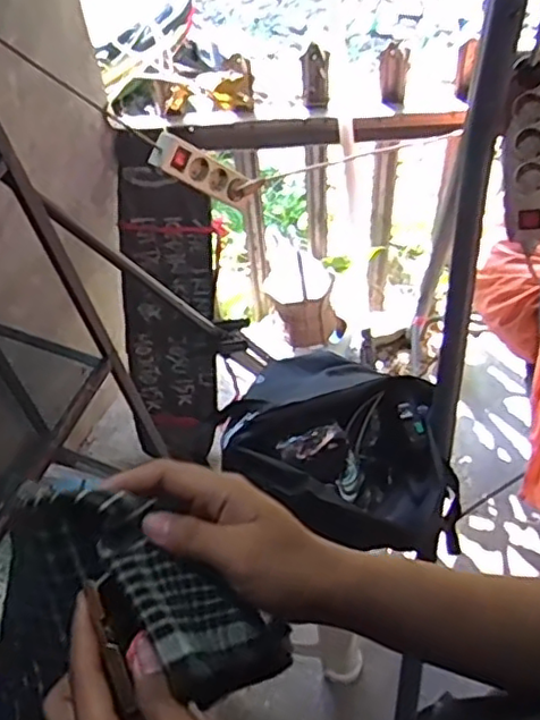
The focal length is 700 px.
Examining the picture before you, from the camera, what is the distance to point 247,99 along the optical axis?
4.328ft

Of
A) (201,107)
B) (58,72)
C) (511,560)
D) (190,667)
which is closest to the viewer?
(190,667)

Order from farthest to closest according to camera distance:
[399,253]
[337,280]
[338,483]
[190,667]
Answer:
[399,253] > [337,280] > [338,483] > [190,667]

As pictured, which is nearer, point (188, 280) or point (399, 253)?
point (188, 280)

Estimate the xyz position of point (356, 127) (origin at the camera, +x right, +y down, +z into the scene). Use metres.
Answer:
(0.187, -0.502, 1.471)

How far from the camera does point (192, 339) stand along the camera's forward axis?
164.1cm

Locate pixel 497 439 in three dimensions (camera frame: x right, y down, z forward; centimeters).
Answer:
(57.2, 19.8, 175.9)

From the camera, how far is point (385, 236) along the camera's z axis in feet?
5.830

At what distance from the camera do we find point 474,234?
3.331 feet

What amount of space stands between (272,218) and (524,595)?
2.607 m

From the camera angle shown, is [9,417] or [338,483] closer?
[338,483]

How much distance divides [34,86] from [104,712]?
107.8 cm

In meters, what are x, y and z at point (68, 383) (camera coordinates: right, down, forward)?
(-0.426, 0.049, 1.481)

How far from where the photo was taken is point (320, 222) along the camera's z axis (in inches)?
68.04

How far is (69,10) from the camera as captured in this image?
119.5 centimetres

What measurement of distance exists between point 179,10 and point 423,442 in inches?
81.41

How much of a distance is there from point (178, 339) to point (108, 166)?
42.7cm

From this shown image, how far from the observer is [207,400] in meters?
1.703

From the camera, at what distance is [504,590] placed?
0.444 metres

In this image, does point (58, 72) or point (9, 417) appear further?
point (9, 417)

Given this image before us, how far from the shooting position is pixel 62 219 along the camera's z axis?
107.5 cm

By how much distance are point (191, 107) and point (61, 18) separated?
0.290m
